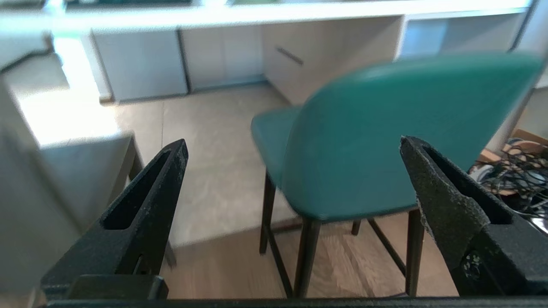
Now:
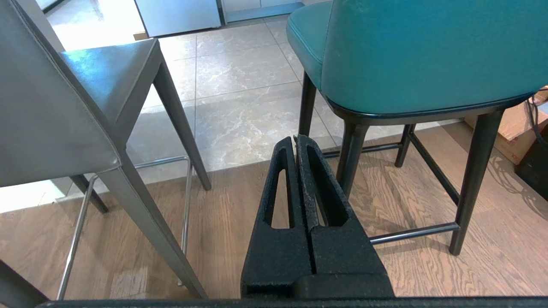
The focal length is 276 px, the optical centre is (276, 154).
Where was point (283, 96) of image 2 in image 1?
[247, 165]
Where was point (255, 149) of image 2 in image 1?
[220, 221]
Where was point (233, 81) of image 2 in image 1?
[198, 149]
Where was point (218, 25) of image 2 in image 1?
[185, 91]
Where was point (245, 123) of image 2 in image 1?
[210, 193]
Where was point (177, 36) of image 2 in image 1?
[144, 101]
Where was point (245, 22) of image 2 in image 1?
[211, 91]
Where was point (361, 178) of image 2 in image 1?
[322, 247]
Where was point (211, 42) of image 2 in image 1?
[178, 109]
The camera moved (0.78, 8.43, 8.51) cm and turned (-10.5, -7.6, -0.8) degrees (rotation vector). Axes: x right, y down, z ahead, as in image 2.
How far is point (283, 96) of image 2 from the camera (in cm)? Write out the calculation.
Same point in image 1: (247, 165)
Lens distortion: small
Corrected for the turn = (247, 165) rotated by (10.5, 7.6, 0.8) degrees = (284, 114)
Disparity in y = 114 - 96 = 18 px
Pixels from centre = 114 - 154 = -40 px
Depth = (focal length · move down - pixels from centre · move ahead) / disparity = (276 · 8.43 - (-40) · 8.51) / 18 = (2326.68 - (-340.4)) / 18 = 2667.08 / 18 = 148.2 cm
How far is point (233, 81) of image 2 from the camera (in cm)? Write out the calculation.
Same point in image 1: (198, 149)
Lens distortion: small
Corrected for the turn = (198, 149) rotated by (10.5, 7.6, 0.8) degrees = (236, 98)
Disparity in y = 98 - 81 = 17 px
Pixels from centre = 98 - 154 = -56 px
Depth = (focal length · move down - pixels from centre · move ahead) / disparity = (276 · 8.43 - (-56) · 8.51) / 17 = (2326.68 - (-476.56)) / 17 = 2803.24 / 17 = 164.9 cm
